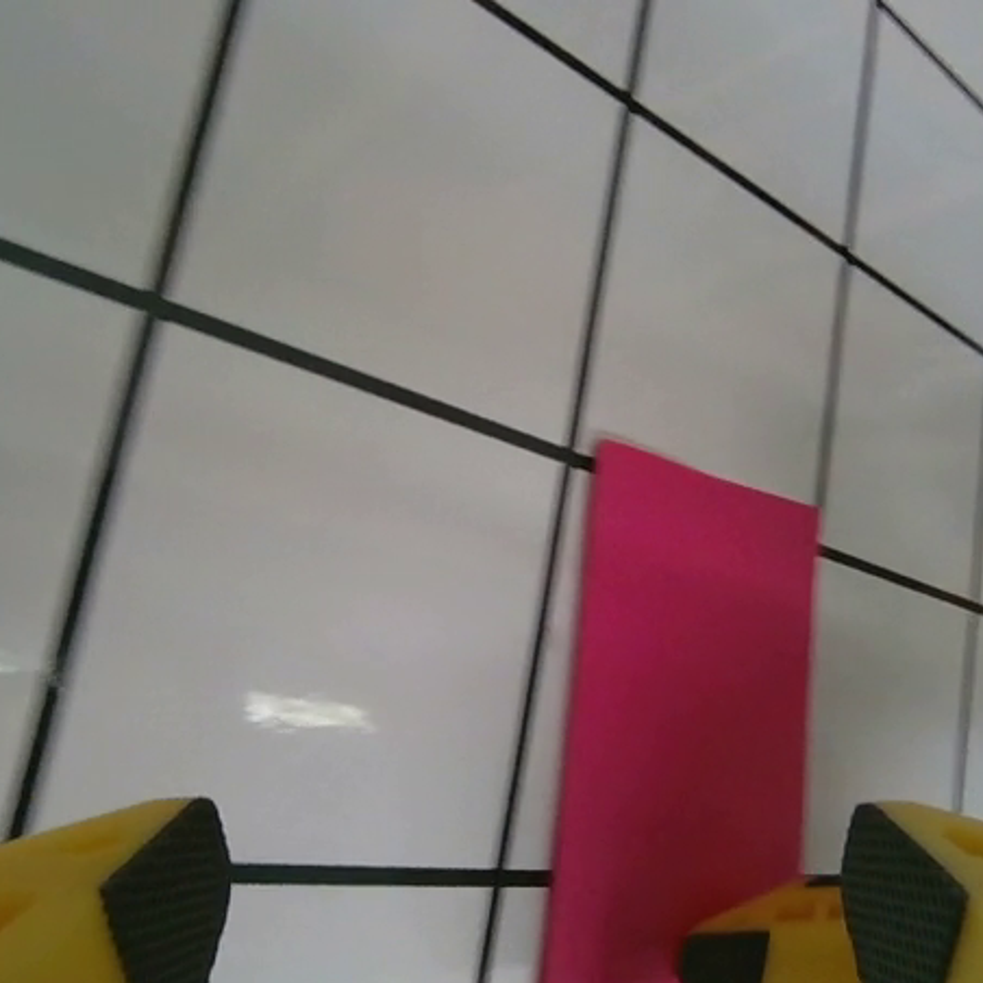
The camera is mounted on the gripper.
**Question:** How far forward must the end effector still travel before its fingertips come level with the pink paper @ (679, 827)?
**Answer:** approx. 10.1 cm

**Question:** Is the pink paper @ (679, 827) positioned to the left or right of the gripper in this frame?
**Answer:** right

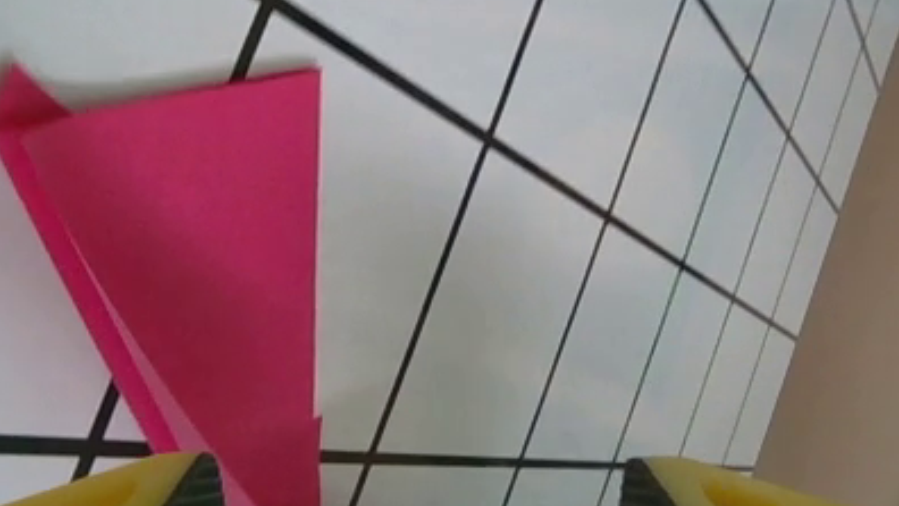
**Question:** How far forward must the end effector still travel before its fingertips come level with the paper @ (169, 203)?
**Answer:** approx. 8.9 cm

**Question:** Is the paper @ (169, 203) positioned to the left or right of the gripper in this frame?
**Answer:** left

